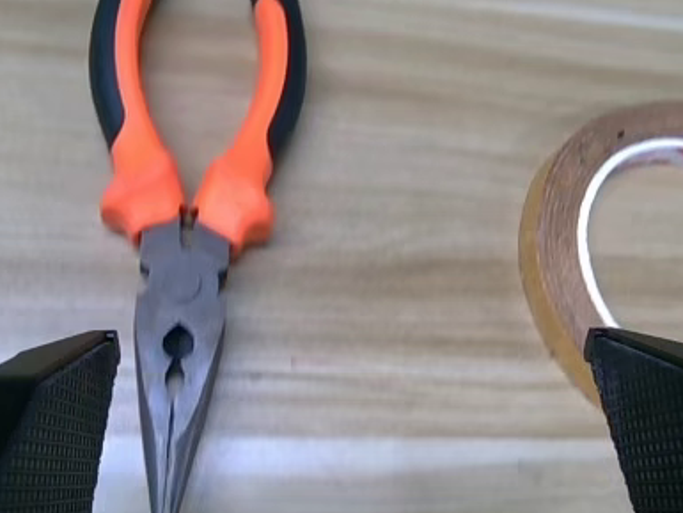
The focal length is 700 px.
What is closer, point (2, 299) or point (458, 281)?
point (2, 299)

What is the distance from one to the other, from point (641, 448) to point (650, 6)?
8.89 inches

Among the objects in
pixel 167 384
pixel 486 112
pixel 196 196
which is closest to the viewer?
pixel 167 384

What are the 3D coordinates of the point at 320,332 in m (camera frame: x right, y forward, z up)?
(-0.006, 0.189, -0.021)

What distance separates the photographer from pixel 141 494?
0.533ft

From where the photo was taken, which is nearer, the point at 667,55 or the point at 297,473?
the point at 297,473

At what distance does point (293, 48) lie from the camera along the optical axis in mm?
202

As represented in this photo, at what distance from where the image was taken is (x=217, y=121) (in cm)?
20.4

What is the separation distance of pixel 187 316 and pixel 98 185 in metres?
0.05

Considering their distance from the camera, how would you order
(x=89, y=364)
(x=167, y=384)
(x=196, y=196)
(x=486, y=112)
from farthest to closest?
(x=486, y=112), (x=196, y=196), (x=167, y=384), (x=89, y=364)

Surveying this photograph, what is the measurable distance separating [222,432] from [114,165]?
75 mm

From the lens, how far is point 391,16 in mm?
236

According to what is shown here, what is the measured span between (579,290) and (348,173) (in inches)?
2.88

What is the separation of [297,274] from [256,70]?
6.7 cm

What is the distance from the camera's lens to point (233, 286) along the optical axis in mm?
187

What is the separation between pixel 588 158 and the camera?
0.719 ft

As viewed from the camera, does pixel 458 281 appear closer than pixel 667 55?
Yes

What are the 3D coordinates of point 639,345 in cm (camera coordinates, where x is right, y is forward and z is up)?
(3.9, 9.4, -1.2)

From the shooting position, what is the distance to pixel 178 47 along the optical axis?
0.692 feet

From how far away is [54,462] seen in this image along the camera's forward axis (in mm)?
75

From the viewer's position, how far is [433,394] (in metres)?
0.19

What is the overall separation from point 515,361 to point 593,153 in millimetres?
70

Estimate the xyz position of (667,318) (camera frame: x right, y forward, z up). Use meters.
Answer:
(0.096, 0.213, -0.019)
